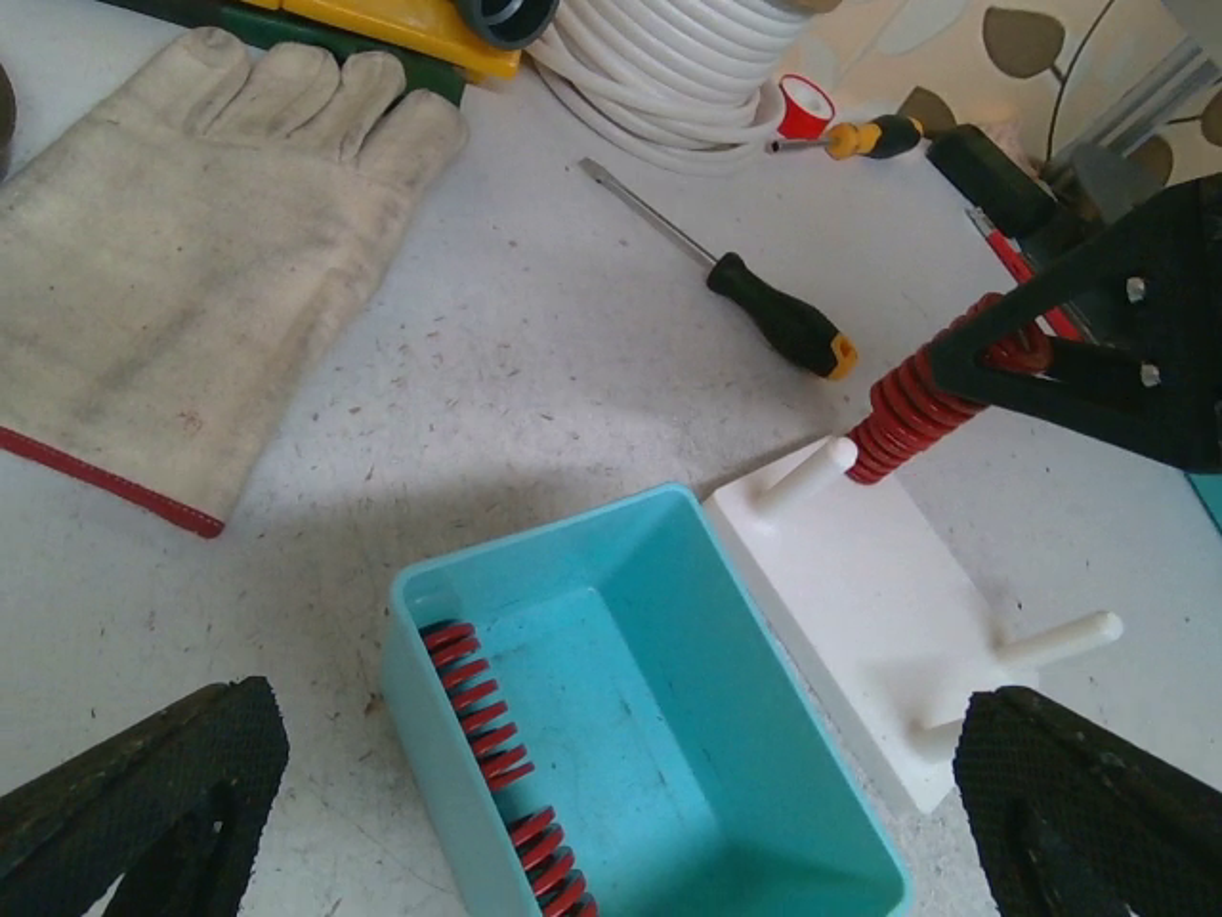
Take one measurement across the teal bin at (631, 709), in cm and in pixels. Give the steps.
Physical size ~ 12.0 cm
Opposite edges: (433, 819), (802, 690)
Size in the image = sqrt((802 - 433)**2 + (819 - 690)**2) = 391 px
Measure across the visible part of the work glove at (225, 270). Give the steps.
Physical size ~ 13.3 cm
Opposite edges: (43, 153), (334, 340)
Size in the image = sqrt((334 - 43)**2 + (340 - 153)**2) = 346 px
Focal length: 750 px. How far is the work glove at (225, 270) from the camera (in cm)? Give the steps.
Distance from the camera = focal length * physical size / size in the image = 750 * 13.3 / 346 = 28.8 cm
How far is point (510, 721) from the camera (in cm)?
26.0
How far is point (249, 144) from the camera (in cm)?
30.8
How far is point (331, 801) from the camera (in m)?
0.227
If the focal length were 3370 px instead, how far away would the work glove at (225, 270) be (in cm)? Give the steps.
Distance from the camera = focal length * physical size / size in the image = 3370 * 13.3 / 346 = 129.5 cm
